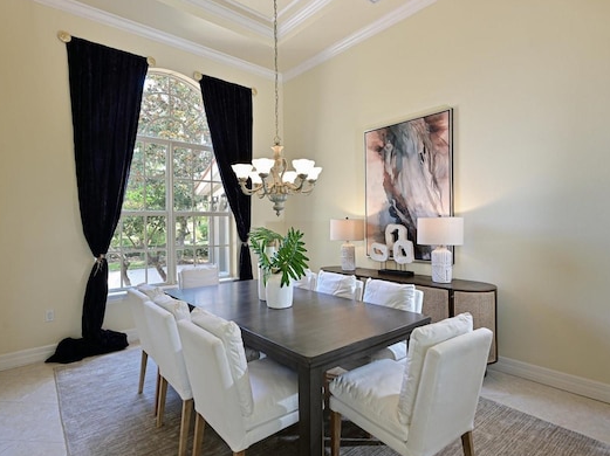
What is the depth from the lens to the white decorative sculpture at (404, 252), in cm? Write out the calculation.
Edge pixels: (403, 239), (403, 264)
Real span across the line of sight ≈ 27.3 cm
Span in the image = 264 − 239 = 25 px
Focal length ≈ 340 px
Depth = focal length × real span / span in the image = 340 × 27.3 / 25 = 371.3 cm
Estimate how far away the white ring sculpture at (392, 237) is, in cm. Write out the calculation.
Edge pixels: (391, 223), (391, 250)
Real span across the line of sight ≈ 31.4 cm
Span in the image = 250 − 223 = 27 px
Depth = focal length × real span / span in the image = 340 × 31.4 / 27 = 395.4 cm
